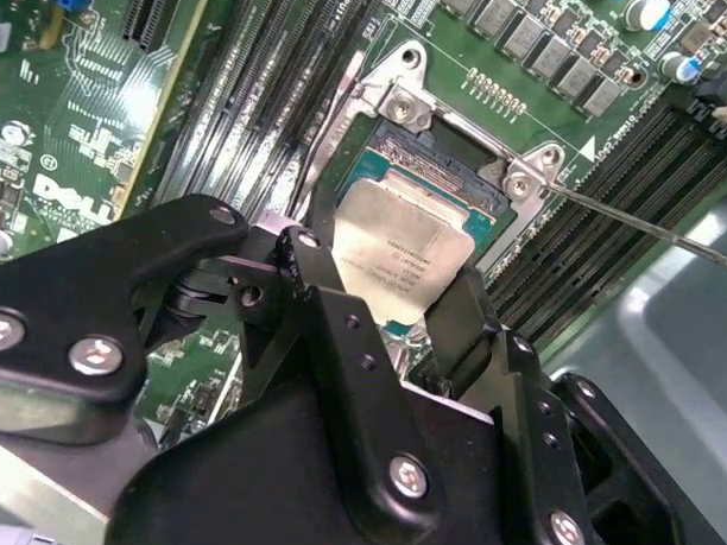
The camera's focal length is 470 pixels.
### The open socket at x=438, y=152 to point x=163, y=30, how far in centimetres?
8.8 centimeters

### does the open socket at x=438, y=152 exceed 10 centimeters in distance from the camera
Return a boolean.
true

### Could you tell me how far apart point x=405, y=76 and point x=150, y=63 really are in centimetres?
7.6 centimeters

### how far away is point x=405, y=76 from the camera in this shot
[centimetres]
13.9 centimeters

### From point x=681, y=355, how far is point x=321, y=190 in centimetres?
13.0 centimeters

